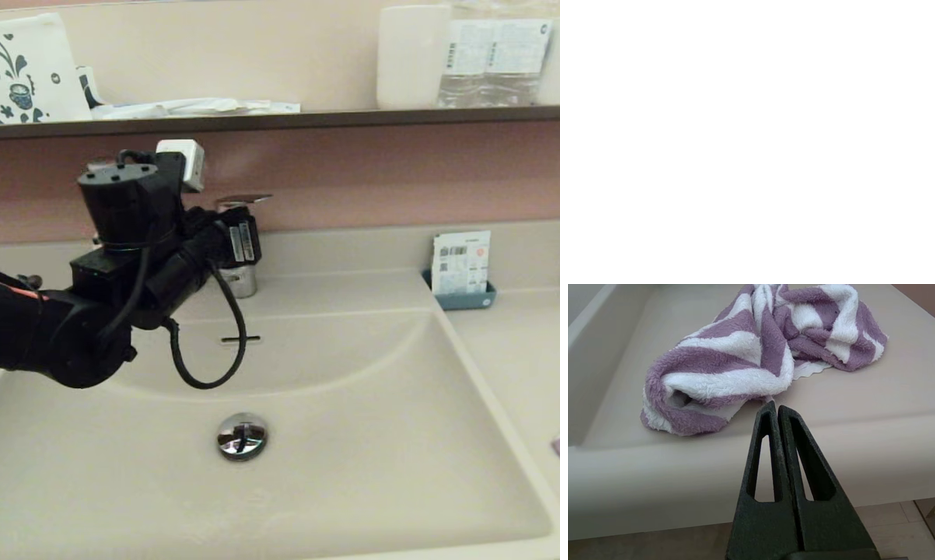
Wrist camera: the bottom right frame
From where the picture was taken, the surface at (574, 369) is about 9.1 inches away.
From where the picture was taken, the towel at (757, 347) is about 8.8 inches away.
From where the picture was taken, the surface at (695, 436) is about 8.7 inches away.
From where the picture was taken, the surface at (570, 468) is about 8.4 inches away.
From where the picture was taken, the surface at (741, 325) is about 8.6 inches away.
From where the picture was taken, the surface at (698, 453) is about 8.3 inches away.
